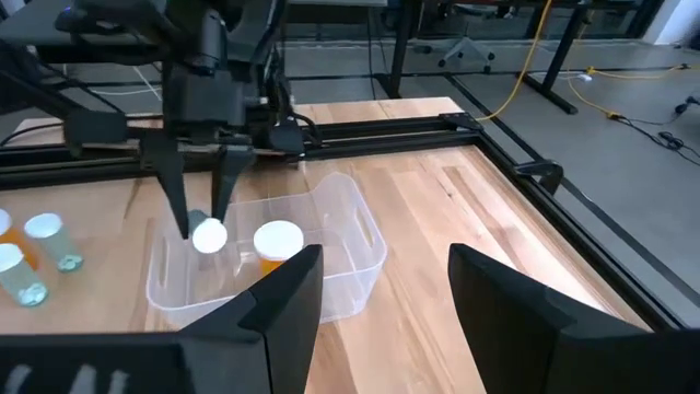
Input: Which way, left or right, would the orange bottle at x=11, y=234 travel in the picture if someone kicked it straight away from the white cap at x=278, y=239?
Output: left
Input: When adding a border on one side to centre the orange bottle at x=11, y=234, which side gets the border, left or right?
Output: left
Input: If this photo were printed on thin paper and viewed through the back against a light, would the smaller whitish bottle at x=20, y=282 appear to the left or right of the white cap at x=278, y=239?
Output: right
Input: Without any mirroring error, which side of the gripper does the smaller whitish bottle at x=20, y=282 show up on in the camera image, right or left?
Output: left
